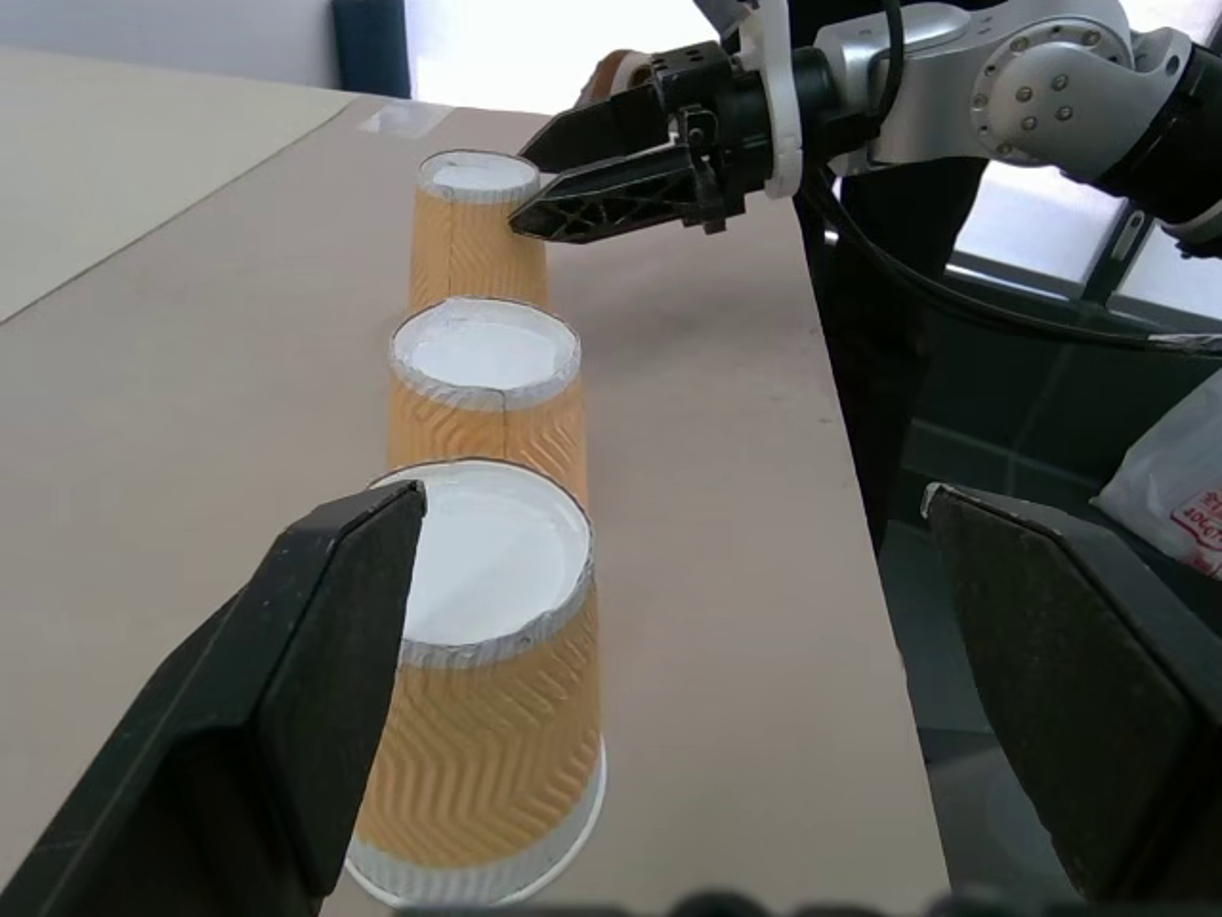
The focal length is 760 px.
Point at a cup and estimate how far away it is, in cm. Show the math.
Location: (485, 381)
Edges: (392, 396), (582, 404)
Apparent size = sqrt((582 - 392)^2 + (404 - 396)^2) = 190 px
Physical size: about 5.2 cm
Distance from the camera = focal length * physical size / apparent size = 760 * 5.2 / 190 = 20.8 cm
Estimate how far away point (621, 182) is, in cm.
29.3
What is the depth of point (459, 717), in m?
0.135
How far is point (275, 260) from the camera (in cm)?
42.9
